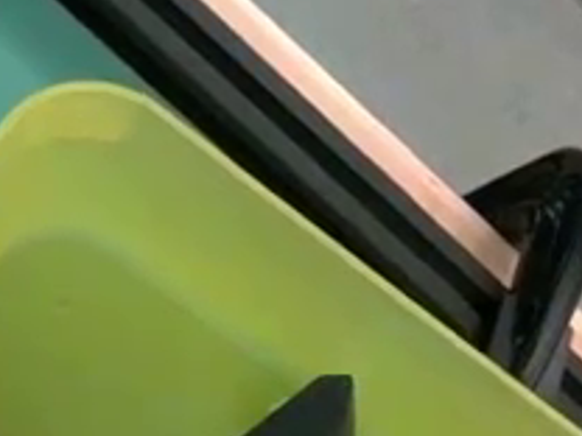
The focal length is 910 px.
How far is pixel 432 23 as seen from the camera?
1.362 metres

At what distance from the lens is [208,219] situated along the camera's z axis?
20.3cm

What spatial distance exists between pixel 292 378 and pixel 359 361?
0.79 inches

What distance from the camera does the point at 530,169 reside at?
0.285 metres

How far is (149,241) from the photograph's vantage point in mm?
221

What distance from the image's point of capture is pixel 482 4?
1.411m

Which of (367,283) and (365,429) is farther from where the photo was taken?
(365,429)

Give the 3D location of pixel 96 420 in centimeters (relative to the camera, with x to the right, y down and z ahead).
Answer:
(-4.5, 4.8, 21.9)

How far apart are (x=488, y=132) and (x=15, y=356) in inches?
46.79

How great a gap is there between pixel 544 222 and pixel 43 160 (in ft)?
0.455

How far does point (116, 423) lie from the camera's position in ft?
0.724

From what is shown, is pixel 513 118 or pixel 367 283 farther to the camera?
pixel 513 118

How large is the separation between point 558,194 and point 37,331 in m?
0.147

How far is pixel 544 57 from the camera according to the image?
1.426 m

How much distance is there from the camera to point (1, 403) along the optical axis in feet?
0.701

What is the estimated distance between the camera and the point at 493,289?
0.829ft

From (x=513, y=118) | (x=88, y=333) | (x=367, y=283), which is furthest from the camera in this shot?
(x=513, y=118)

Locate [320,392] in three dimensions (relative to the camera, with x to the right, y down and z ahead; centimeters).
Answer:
(0.3, 1.9, 9.8)

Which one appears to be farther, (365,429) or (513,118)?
(513,118)

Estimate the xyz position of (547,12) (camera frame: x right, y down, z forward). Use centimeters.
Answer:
(41.7, -33.3, 145.8)

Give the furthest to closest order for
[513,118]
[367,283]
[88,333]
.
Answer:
[513,118]
[88,333]
[367,283]

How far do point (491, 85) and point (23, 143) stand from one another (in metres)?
1.255

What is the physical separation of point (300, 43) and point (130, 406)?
1.086m
